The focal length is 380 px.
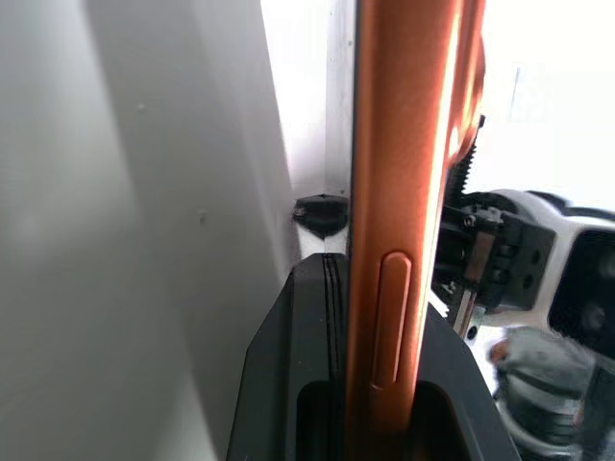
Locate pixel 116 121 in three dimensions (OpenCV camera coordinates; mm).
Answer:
(-39, -23, 78)

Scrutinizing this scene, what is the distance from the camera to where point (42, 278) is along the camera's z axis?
66mm

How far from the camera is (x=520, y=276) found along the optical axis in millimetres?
147

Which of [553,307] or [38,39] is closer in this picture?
[38,39]

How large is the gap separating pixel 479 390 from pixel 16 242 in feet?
0.260

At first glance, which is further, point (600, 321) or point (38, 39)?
point (600, 321)

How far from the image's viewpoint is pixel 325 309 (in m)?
0.068

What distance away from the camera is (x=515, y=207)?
15.4 cm

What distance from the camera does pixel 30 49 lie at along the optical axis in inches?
2.52

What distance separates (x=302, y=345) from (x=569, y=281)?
0.407 ft

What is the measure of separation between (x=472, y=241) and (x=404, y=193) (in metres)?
0.116

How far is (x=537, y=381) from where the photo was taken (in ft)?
0.751

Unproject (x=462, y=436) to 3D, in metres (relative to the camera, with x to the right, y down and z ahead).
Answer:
(0.022, 0.029, 0.053)

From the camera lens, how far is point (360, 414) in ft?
0.185

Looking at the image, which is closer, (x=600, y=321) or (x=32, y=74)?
(x=32, y=74)

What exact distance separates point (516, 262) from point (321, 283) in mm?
108

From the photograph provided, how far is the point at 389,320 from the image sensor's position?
0.174ft

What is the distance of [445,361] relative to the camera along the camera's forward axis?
0.063m

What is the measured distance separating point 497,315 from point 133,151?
0.147 meters

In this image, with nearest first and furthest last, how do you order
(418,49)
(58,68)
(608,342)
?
(418,49) → (58,68) → (608,342)

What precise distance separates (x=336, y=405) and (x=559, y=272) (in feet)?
0.404

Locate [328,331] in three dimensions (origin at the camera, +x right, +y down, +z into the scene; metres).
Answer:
(0.004, 0.017, 0.064)

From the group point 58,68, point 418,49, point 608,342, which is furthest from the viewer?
point 608,342
